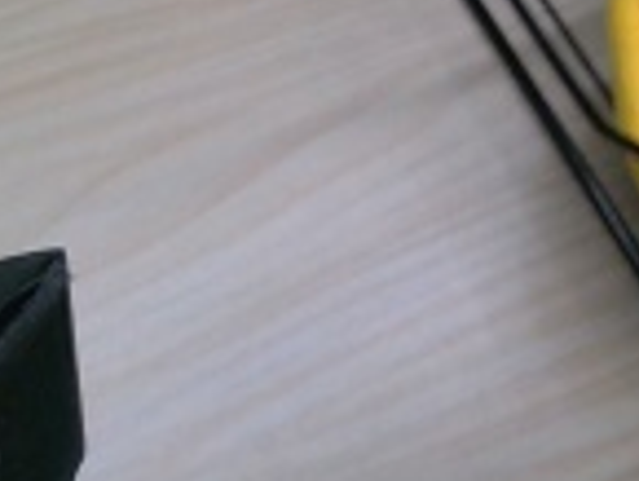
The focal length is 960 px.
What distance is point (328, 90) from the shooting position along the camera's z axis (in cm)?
25.9

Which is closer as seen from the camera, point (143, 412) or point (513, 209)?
point (143, 412)

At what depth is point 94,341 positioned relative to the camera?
8.80 inches

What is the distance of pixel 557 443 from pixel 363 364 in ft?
0.155

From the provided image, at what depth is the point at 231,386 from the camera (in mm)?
218

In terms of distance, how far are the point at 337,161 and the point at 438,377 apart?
0.064 metres

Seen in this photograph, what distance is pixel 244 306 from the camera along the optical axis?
0.747 ft

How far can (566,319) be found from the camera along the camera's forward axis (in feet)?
0.739

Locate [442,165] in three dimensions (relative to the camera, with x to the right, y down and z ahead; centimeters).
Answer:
(3.2, -1.9, 24.7)

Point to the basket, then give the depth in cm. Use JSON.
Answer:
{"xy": [531, 50], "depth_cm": 26.5}

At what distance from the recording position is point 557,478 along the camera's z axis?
0.679 feet

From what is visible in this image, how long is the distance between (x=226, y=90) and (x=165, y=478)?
0.104 meters

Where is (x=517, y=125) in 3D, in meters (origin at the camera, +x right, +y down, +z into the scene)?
(0.053, -0.031, 0.253)

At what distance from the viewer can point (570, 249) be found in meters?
0.235

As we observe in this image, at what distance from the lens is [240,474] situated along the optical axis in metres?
0.208

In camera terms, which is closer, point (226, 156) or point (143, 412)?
point (143, 412)
